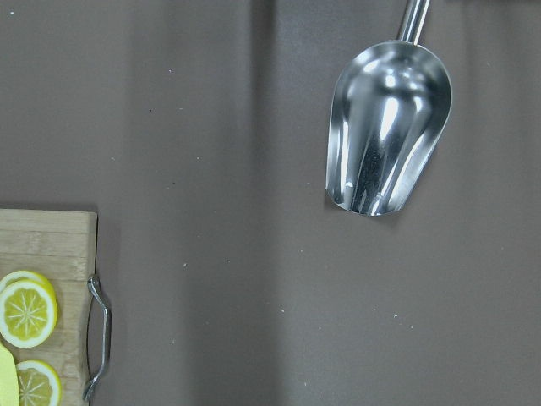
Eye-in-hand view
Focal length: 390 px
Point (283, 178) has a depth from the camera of 37 centimetres.
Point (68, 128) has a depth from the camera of 39 centimetres.
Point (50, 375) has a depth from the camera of 36 centimetres.
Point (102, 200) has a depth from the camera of 38 centimetres.
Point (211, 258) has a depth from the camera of 37 centimetres.
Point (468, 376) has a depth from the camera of 35 centimetres.
